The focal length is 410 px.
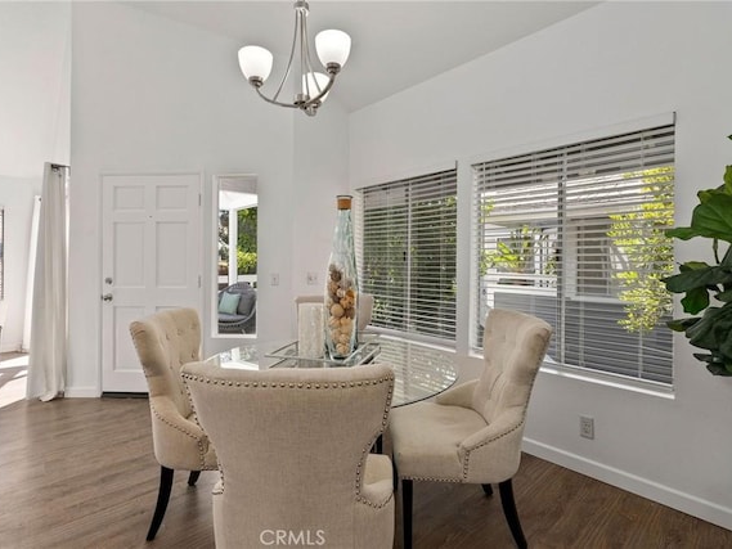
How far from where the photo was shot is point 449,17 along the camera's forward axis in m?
2.73

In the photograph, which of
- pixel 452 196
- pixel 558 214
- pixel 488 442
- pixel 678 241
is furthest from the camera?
pixel 452 196

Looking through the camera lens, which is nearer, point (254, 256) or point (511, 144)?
point (511, 144)

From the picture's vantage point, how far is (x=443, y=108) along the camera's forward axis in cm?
335

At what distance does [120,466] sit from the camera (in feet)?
7.90

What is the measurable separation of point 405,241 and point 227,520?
2.96m

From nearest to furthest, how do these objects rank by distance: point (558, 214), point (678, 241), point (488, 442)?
1. point (488, 442)
2. point (678, 241)
3. point (558, 214)

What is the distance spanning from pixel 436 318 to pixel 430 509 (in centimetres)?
166

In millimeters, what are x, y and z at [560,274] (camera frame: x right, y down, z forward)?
(1240, 0, 2667)

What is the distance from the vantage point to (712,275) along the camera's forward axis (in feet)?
5.47

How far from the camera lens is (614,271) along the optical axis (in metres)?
2.43

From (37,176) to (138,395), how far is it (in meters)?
3.80

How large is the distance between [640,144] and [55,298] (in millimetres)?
4589

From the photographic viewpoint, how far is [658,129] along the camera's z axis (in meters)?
2.26

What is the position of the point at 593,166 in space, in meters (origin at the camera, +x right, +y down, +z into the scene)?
(1.37, -0.65, 2.52)

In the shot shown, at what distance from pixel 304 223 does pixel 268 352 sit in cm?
186

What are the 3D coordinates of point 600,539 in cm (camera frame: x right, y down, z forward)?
(105, 119, 188)

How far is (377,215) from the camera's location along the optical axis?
406cm

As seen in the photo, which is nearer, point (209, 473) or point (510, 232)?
point (209, 473)

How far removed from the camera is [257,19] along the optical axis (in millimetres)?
3127

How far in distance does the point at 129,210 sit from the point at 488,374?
3371 millimetres

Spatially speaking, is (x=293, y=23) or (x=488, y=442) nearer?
(x=488, y=442)

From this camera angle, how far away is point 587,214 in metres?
2.54
